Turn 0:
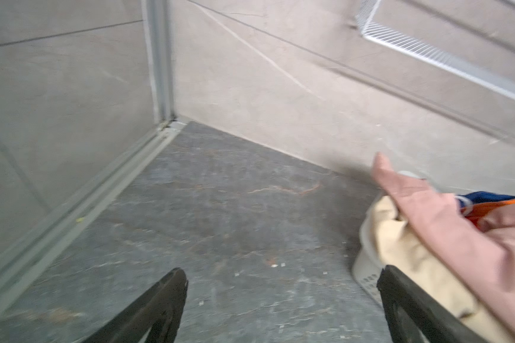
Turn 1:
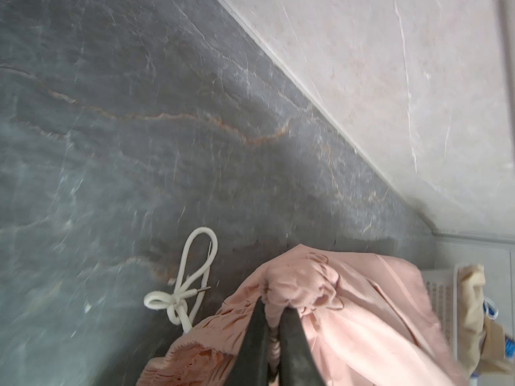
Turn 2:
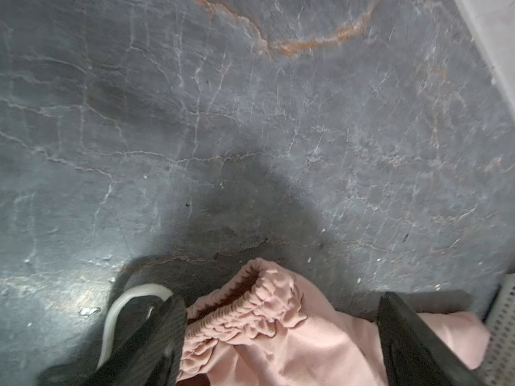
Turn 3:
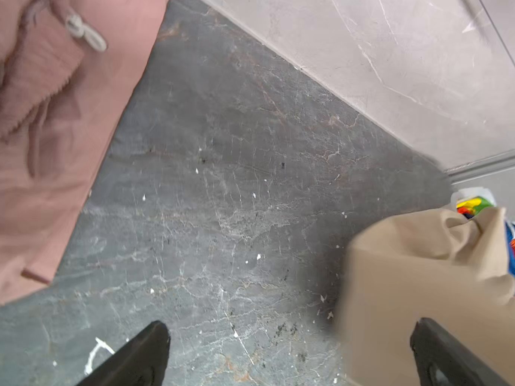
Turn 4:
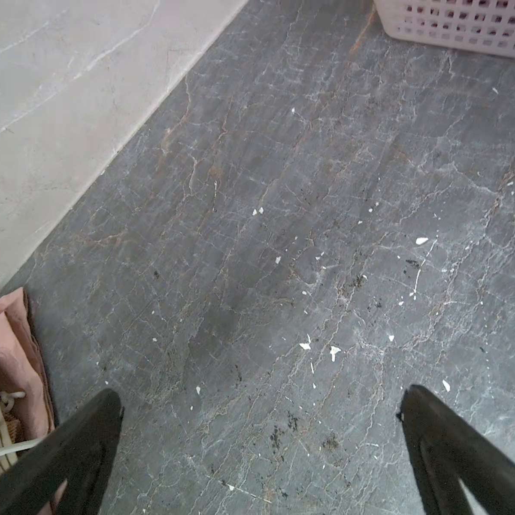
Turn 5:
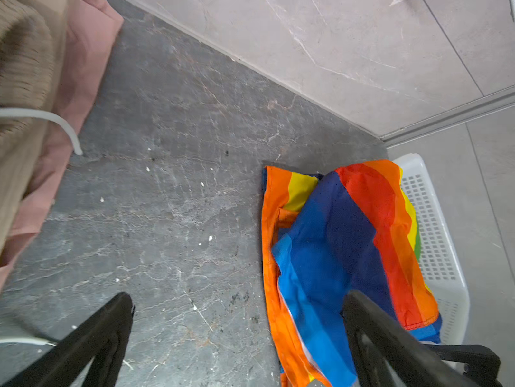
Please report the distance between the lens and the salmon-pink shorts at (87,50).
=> The salmon-pink shorts at (87,50) sits about 0.228 m away.
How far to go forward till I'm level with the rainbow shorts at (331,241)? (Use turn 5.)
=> 0.205 m from the fingertips.
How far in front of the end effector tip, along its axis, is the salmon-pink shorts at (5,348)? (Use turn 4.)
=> Approximately 0.196 m.
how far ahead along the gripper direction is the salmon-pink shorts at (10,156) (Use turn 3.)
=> Roughly 0.098 m.
